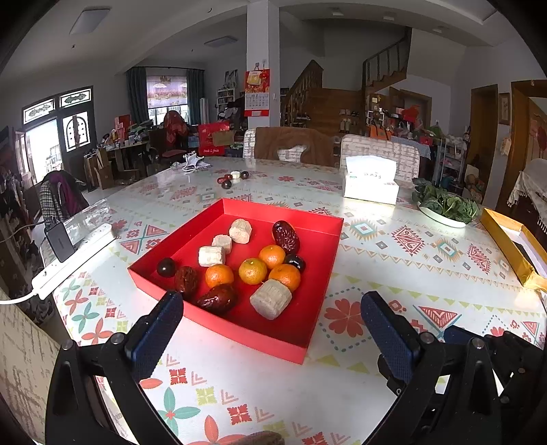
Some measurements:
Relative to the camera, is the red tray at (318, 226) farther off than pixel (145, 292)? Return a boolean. true
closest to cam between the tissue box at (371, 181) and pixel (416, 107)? tissue box at (371, 181)
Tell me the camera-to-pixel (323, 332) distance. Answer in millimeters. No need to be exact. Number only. 192
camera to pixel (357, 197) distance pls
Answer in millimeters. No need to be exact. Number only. 475
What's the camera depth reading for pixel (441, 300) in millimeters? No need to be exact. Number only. 204
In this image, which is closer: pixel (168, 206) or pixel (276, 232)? pixel (276, 232)
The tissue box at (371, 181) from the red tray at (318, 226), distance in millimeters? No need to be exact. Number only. 215
